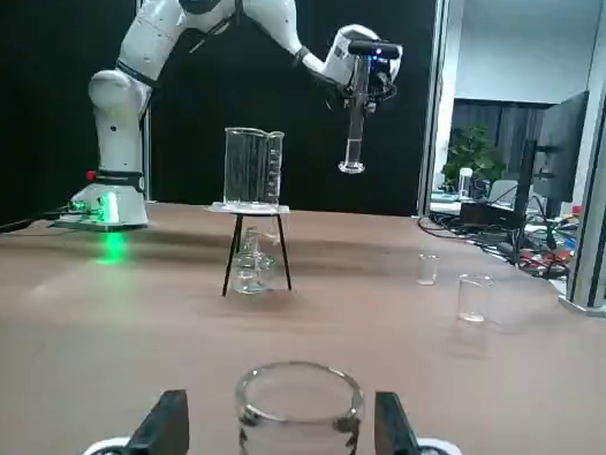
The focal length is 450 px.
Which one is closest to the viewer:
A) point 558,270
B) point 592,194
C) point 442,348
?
point 442,348

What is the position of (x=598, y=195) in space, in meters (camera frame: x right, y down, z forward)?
(0.446, -0.049, 0.664)

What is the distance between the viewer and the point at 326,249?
3.555ft

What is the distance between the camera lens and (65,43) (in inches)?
49.02

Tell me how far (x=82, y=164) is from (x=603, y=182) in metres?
1.307

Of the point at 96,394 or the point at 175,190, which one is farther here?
the point at 175,190

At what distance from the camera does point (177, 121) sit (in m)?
1.828

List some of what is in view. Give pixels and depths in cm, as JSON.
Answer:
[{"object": "conical flask", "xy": [297, 432], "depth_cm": 10.2}]

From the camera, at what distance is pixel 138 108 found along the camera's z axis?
116.1 centimetres

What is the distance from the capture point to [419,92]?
1788mm

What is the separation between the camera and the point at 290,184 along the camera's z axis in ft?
6.110

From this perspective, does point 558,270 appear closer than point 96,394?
No

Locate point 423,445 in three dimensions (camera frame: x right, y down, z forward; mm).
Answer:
(32, 59, 116)

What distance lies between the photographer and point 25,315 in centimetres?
54.6

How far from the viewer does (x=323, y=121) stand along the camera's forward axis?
1.816 m

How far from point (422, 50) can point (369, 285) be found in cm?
130.9

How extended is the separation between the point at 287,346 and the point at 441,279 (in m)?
0.452

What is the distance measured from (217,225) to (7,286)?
73.6 centimetres
